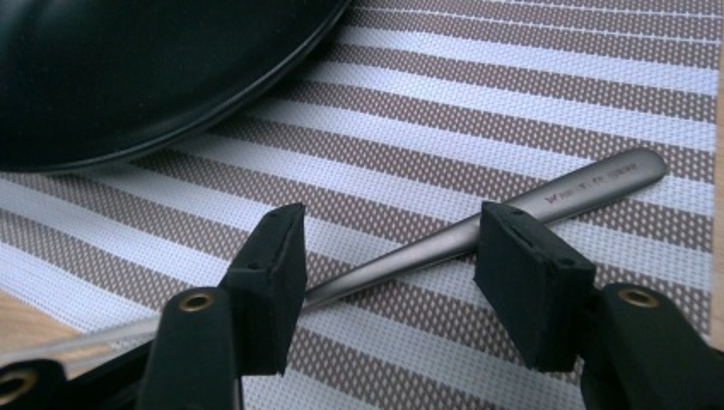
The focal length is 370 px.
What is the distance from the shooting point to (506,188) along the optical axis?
118 mm

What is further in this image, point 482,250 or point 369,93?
point 369,93

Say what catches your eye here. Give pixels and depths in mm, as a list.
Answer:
- plate [128, 67]: 162 mm
- placemat [513, 103]: 131 mm

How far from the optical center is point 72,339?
11.9 cm

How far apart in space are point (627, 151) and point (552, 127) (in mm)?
23

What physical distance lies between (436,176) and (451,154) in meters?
0.01

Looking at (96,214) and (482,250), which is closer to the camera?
(482,250)

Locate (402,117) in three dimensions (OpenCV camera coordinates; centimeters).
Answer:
(1.5, -3.2, 13.6)

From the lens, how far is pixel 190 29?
166 millimetres

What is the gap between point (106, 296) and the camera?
12.4 centimetres

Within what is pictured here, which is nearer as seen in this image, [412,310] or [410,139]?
[412,310]

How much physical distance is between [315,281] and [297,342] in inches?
0.72

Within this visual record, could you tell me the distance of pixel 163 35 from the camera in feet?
0.55

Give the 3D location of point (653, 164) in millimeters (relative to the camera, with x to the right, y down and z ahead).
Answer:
(85, -12, 107)

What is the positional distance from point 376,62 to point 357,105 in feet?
0.07

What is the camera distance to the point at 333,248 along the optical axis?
0.388 ft

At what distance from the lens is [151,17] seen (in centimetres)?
17.6

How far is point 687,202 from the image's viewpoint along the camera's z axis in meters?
0.11
